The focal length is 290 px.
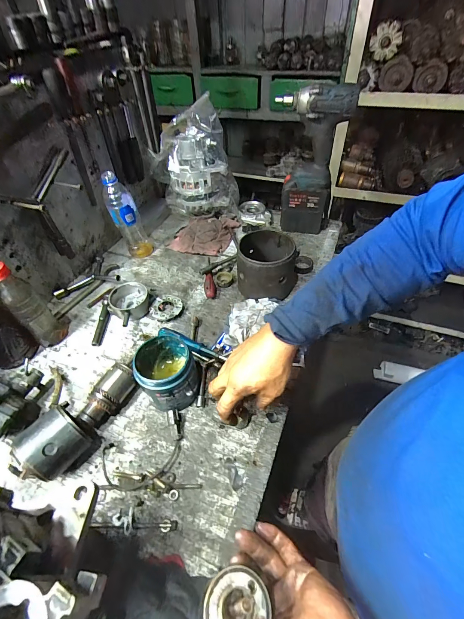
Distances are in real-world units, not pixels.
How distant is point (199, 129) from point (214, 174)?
4.29 inches

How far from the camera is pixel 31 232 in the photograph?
0.590m

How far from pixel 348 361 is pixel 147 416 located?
124.3cm

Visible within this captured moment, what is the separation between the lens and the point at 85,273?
0.734 meters

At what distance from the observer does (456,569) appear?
180mm

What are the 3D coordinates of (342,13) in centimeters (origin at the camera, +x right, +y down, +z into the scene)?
(44.7, -119.4, 117.0)

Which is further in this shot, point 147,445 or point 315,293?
point 147,445

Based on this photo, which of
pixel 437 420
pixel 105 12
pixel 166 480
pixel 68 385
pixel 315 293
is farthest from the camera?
pixel 105 12

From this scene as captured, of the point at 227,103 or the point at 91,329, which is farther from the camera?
the point at 227,103

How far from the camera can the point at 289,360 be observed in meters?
0.373

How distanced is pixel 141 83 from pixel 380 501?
938mm

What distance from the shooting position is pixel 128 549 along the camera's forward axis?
0.369 metres

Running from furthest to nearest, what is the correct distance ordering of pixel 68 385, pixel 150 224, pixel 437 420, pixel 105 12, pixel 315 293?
1. pixel 150 224
2. pixel 105 12
3. pixel 68 385
4. pixel 315 293
5. pixel 437 420

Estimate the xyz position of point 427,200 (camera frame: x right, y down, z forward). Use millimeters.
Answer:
(223, -124, 330)

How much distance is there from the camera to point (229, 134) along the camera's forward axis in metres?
1.515

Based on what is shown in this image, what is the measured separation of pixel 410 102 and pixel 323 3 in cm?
64.8

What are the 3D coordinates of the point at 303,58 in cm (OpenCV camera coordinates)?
(28.7, -101.5, 117.0)

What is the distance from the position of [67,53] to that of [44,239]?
358 mm

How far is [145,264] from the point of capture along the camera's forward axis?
2.480 feet

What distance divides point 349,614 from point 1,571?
25.5 centimetres

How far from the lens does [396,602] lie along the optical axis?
0.711 ft

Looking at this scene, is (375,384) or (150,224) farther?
(375,384)

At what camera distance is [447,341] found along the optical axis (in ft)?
4.953
